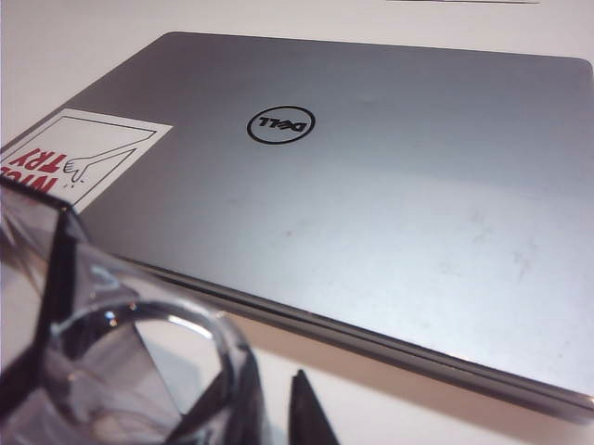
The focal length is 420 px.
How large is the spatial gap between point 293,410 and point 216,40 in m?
0.296

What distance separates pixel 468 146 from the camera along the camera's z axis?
21.2 cm

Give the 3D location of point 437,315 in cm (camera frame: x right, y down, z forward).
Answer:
(4.7, 3.3, 14.8)

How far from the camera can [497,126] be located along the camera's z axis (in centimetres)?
22.1

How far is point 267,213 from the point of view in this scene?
0.635ft

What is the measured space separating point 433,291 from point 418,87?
0.492 feet

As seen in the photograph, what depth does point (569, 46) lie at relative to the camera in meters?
0.319

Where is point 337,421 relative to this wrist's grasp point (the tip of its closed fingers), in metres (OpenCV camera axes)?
(0.021, 0.032, 0.050)

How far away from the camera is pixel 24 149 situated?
0.839ft

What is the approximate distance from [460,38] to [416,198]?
0.739 feet

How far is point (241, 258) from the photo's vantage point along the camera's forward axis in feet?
0.580

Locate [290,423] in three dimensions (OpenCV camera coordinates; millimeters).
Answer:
(-4, 70, 146)

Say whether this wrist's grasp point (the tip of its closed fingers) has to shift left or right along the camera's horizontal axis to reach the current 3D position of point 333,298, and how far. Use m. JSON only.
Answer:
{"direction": "right", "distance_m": 0.021}

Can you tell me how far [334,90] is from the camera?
0.874 feet

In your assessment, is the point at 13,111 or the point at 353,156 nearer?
the point at 353,156

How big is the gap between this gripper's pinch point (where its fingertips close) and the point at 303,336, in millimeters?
75

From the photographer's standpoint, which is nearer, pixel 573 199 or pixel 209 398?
pixel 209 398

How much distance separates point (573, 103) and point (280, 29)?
0.270 m

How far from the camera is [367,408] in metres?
0.147

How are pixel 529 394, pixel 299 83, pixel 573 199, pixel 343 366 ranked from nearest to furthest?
pixel 529 394 < pixel 343 366 < pixel 573 199 < pixel 299 83

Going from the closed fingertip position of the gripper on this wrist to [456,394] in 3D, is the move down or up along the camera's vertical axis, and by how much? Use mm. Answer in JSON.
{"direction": "down", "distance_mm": 23}

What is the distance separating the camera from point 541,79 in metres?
0.249

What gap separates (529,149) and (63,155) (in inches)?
9.92

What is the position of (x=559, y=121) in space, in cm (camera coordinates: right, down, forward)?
(13.3, -5.1, 21.9)

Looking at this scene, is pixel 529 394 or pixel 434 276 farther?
pixel 434 276

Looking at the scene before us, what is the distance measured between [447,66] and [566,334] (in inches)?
7.55

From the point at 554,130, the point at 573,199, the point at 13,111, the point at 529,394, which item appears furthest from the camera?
the point at 13,111
